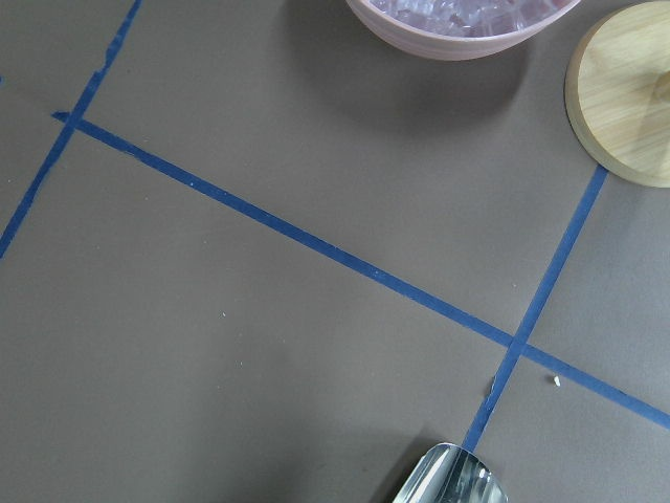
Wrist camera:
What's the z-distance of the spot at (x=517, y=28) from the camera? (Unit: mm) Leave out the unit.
336
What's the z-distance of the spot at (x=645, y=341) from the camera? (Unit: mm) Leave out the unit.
374
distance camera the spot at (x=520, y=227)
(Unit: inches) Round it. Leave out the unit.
15
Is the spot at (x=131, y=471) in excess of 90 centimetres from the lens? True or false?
False.
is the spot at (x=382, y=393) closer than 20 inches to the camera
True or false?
True.
